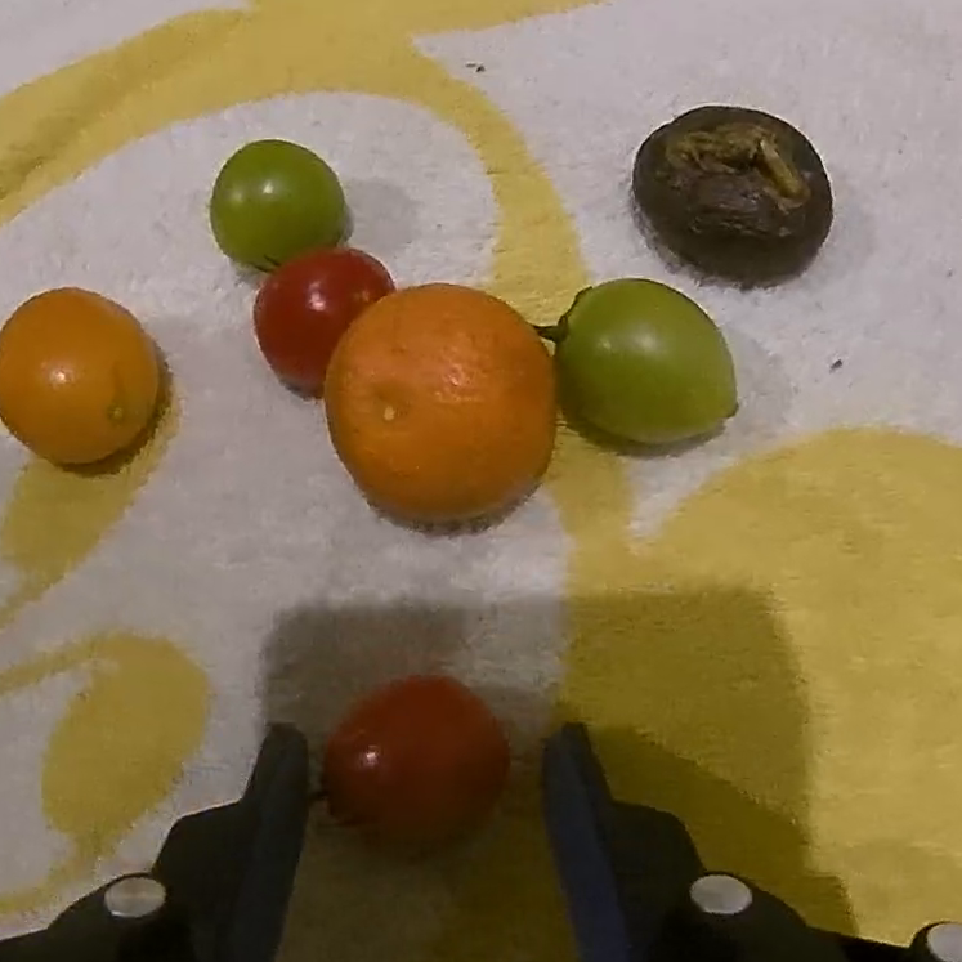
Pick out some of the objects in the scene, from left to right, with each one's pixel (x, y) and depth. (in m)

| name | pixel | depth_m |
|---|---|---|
| green tomato | [273, 202] | 0.151 |
| red tomato | [305, 305] | 0.140 |
| red tomato | [420, 763] | 0.111 |
| orange fruit | [441, 403] | 0.118 |
| green tomato | [640, 362] | 0.121 |
| dark purple fruit | [741, 196] | 0.127 |

